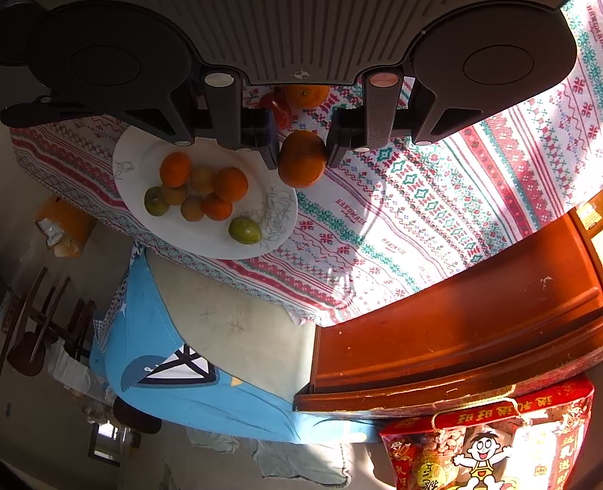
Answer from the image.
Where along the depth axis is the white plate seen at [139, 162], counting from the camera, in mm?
Around 243 millimeters.
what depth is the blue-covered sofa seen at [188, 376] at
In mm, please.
Close to 315 millimeters.
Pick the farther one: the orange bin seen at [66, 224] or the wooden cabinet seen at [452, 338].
Probably the orange bin.
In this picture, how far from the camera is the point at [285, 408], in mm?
I'd estimate 385 millimeters.
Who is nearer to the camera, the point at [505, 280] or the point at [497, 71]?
That would be the point at [497, 71].
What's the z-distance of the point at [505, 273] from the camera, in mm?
Roughly 256 millimeters.
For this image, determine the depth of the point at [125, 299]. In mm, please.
I'd say 327 millimeters.
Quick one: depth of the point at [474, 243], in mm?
The point at [474, 243] sits about 273 millimeters away.
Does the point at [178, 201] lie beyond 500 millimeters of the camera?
No.
